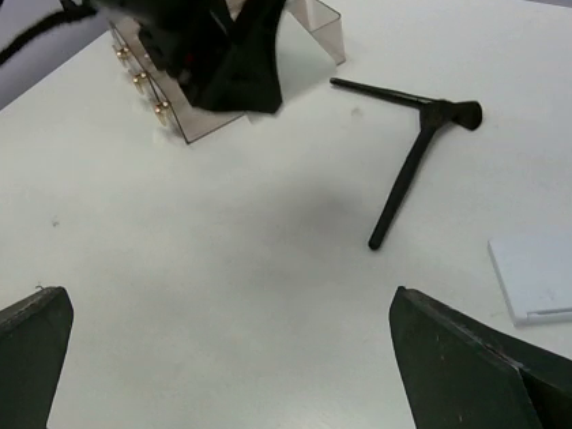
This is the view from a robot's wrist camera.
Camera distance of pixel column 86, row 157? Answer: The depth of pixel column 86, row 157 is 0.645 m.
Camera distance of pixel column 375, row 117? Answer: The depth of pixel column 375, row 117 is 0.588 m.
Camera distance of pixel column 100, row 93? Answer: The depth of pixel column 100, row 93 is 0.732 m.
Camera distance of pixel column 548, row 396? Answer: The depth of pixel column 548, row 396 is 0.079 m.
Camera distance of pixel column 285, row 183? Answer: The depth of pixel column 285, row 183 is 0.551 m.
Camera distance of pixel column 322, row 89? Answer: The depth of pixel column 322, row 89 is 0.638 m.
